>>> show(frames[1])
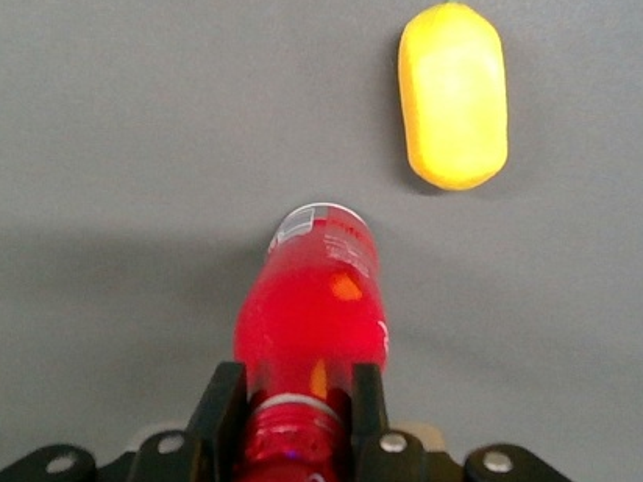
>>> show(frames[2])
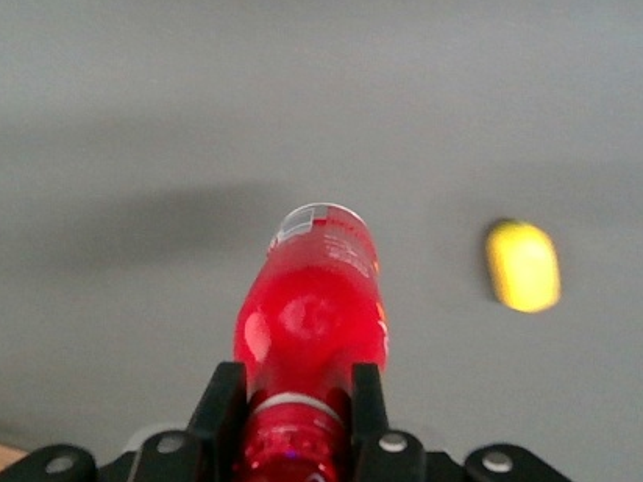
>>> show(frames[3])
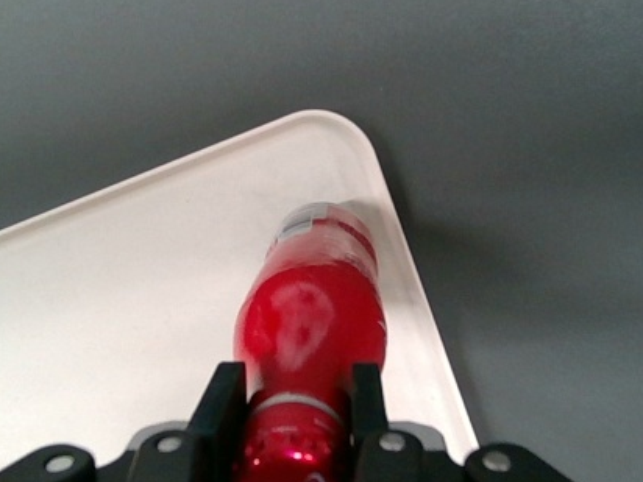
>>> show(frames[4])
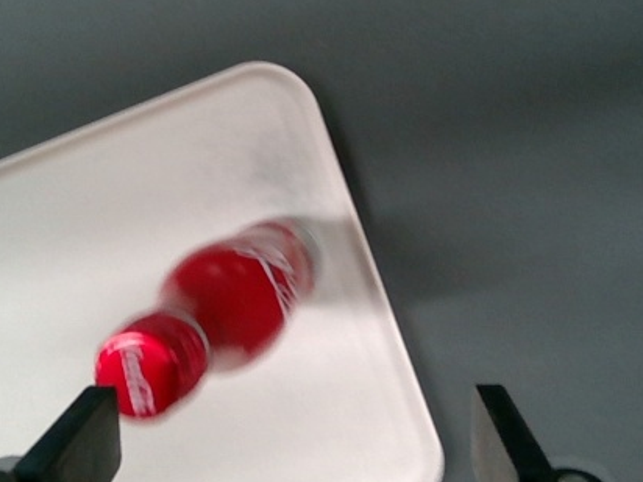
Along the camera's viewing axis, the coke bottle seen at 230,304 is 8 inches out.
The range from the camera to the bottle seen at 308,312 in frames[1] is 7 inches.
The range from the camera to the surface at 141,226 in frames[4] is 14 inches.
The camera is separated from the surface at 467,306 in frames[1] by 12 inches.
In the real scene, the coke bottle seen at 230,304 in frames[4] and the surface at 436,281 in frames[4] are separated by 6 inches, point to point.
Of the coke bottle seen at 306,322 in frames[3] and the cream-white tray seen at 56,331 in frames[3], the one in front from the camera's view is the coke bottle.
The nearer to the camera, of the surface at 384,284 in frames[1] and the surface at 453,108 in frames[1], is the surface at 453,108 in frames[1].
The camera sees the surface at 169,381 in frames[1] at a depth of 13 inches.
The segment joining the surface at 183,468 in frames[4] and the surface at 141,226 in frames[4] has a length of 6 inches.
